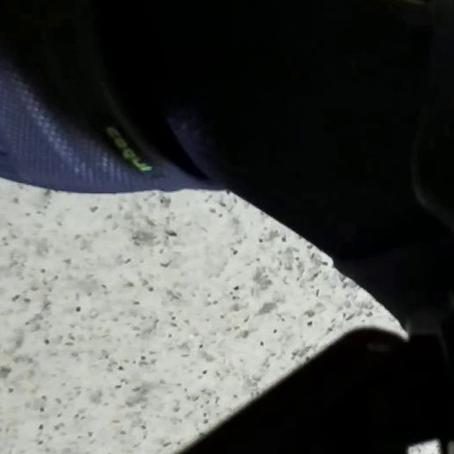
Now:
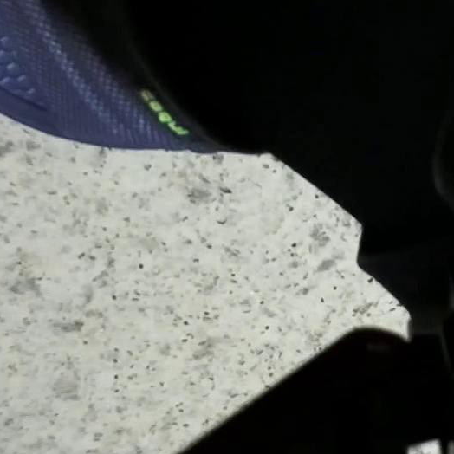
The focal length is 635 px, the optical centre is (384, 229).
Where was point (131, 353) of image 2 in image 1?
[59, 401]
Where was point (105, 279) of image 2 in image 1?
[38, 322]
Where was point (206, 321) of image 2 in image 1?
[142, 366]
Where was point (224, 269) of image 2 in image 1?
[165, 312]
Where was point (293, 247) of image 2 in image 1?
[235, 290]
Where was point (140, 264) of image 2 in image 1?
[77, 307]
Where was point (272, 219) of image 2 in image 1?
[216, 262]
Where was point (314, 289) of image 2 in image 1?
[254, 333]
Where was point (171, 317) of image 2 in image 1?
[106, 362]
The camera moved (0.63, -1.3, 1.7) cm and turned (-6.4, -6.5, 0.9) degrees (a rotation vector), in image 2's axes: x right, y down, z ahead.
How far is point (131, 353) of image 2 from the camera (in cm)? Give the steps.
Same point in image 1: (59, 401)
Lens distortion: small
Without the rotation = (59, 401) rotated by (6.4, 6.5, -0.9) degrees = (153, 325)
Shift in y = 325 - 353 = -28 px
Pixels from centre = 325 - 229 = 96 px
Depth = (focal length * move down - pixels from centre * move ahead) / shift = (635 * (-1.3) - 96 * 1.7) / (-28) = (-825.5 - 163.2) / (-28) = -988.7 / (-28) = 35.3 cm
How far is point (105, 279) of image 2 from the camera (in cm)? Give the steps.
Same point in image 1: (38, 322)
Lens distortion: small
Without the rotation = (38, 322) rotated by (6.4, 6.5, -0.9) degrees = (130, 252)
Shift in y = 252 - 279 = -27 px
Pixels from centre = 252 - 229 = 23 px
Depth = (focal length * move down - pixels from centre * move ahead) / shift = (635 * (-1.3) - 23 * 1.7) / (-27) = (-825.5 - 39.1) / (-27) = -864.6 / (-27) = 32.0 cm
